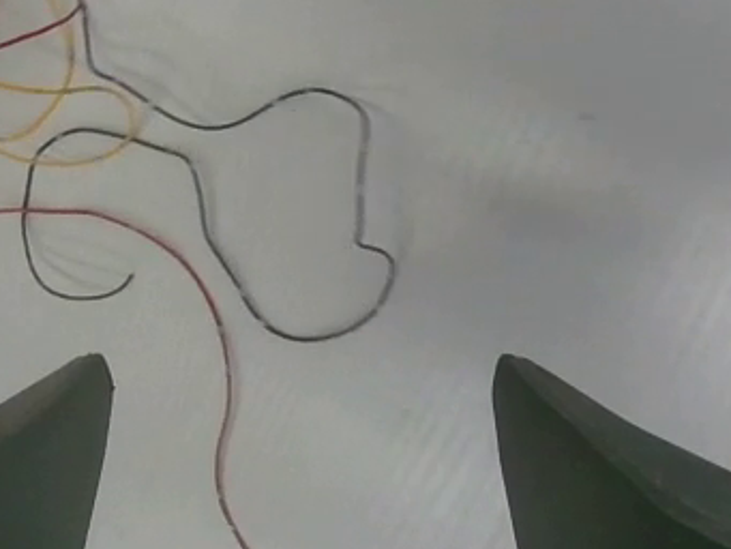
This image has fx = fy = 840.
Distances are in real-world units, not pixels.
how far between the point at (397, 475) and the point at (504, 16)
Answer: Around 16.1 cm
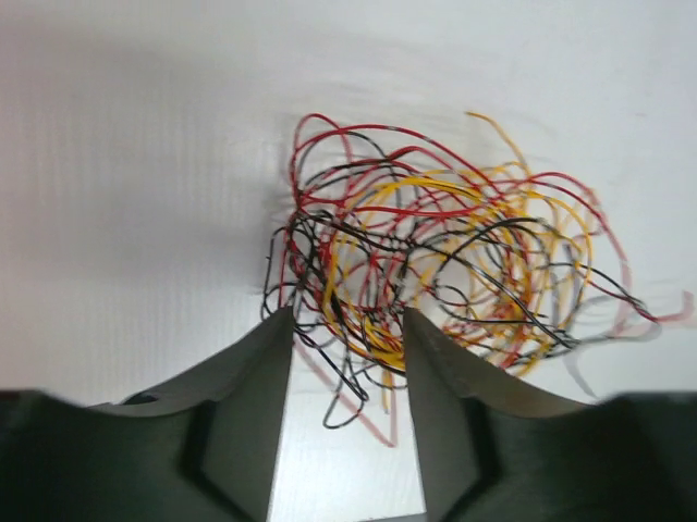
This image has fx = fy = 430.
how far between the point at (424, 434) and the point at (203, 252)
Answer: Around 13.3 cm
